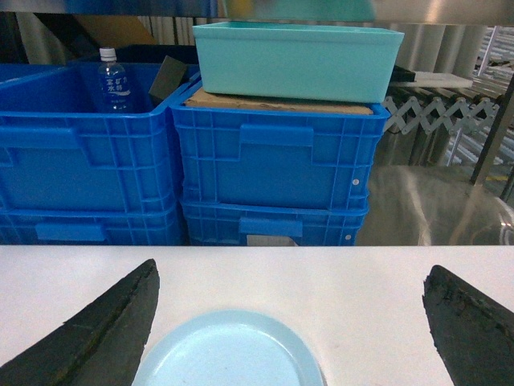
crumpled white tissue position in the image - not visible
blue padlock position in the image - no blue padlock in view
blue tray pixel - (228, 354)
